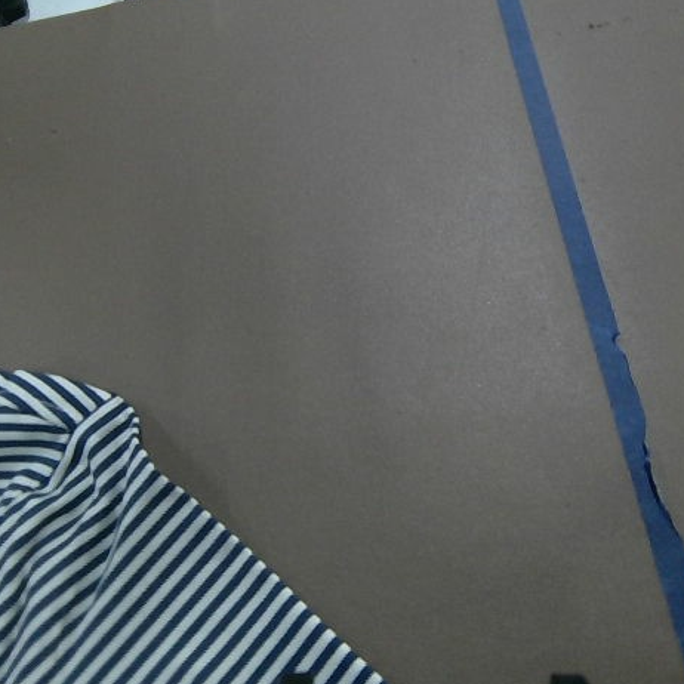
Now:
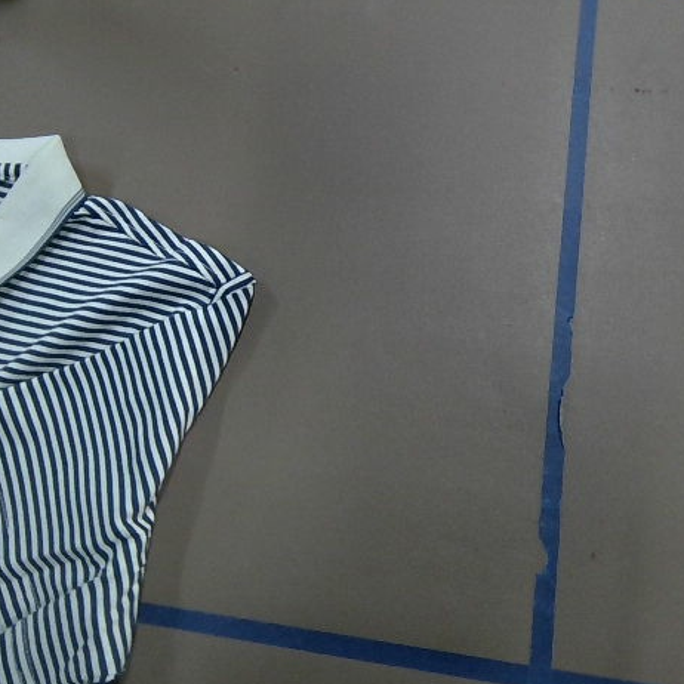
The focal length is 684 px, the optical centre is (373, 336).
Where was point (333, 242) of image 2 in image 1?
[237, 319]
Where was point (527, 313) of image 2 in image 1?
[550, 345]
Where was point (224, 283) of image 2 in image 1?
[80, 422]
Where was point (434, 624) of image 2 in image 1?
out of view
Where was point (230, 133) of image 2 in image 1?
[58, 212]
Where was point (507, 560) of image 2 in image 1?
out of view
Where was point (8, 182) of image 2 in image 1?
out of view
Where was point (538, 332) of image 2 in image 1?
[575, 369]
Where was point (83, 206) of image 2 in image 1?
out of view
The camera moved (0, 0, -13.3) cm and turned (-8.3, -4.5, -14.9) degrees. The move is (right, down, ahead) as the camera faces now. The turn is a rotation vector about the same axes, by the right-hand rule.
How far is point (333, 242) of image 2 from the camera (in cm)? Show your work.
Same point in image 1: (237, 319)
Lens distortion: small
Corrected for the turn = (237, 319) rotated by (8.3, 4.5, 14.9) degrees = (312, 193)
Parallax in y = 193 - 242 = -49 px
Pixels from centre = 193 - 336 = -143 px
Depth = (focal length * move down - pixels from centre * move ahead) / parallax = (684 * 0 - (-143) * (-13.3)) / (-49) = (0 - 1901.9) / (-49) = -1901.9 / (-49) = 38.8 cm
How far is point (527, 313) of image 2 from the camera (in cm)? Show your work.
Same point in image 1: (550, 345)
Lens distortion: small
Corrected for the turn = (550, 345) rotated by (8.3, 4.5, 14.9) degrees = (613, 299)
Parallax in x = 613 - 527 = 86 px
Pixels from centre = 613 - 373 = 240 px
Depth = (focal length * move right - pixels from centre * move ahead) / parallax = (684 * 0 - 240 * (-13.3)) / 86 = (0 - (-3192)) / 86 = 3192 / 86 = 37.1 cm
